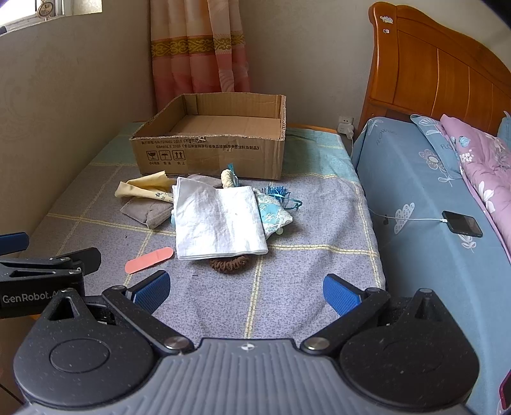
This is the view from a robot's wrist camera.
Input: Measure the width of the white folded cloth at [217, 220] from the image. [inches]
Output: About 4.1 inches
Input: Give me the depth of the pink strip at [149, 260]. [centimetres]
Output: About 27.4 centimetres
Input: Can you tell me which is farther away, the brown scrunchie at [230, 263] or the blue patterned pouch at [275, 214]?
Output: The blue patterned pouch
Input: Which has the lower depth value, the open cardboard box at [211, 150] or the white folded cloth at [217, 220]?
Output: The white folded cloth
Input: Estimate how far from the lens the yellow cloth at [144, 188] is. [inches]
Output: About 13.2 inches
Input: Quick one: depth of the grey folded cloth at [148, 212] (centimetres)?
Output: About 31.3 centimetres
